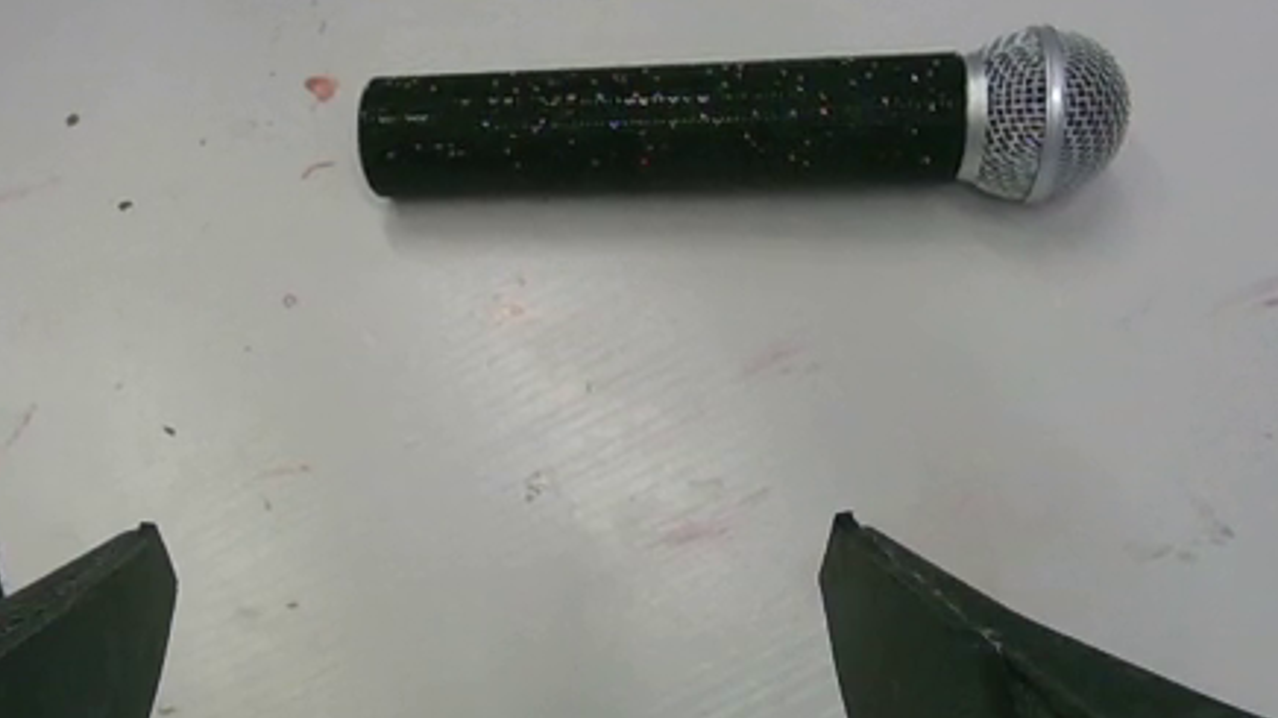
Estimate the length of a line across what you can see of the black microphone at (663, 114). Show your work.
Physical size ≈ 22.9 cm
Opposite edges: (359, 114), (1127, 114)
Apparent size = 1127 − 359 = 768 px
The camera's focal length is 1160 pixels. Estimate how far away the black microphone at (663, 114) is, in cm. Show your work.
Depth = focal length × physical size / apparent size = 1160 × 22.9 / 768 = 34.6 cm
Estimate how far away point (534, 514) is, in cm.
34.3
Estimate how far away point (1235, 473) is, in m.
0.322
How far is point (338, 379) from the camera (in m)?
0.369
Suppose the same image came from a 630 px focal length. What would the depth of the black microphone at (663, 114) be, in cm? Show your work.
Depth = focal length × physical size / apparent size = 630 × 22.9 / 768 = 18.8 cm
